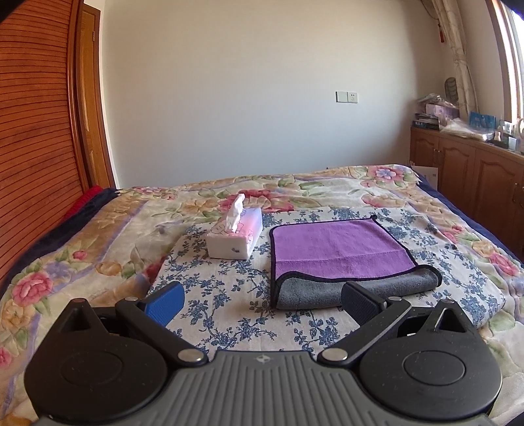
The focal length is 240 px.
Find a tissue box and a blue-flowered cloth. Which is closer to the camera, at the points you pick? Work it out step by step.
Tissue box: pixel (236, 234), depth ≈ 48.1 cm
Blue-flowered cloth: pixel (229, 288), depth ≈ 41.1 cm
Compare the depths: 41.1 < 48.1
Closer to the camera: blue-flowered cloth
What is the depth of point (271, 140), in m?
1.720
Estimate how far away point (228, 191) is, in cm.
97.2
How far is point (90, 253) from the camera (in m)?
0.552
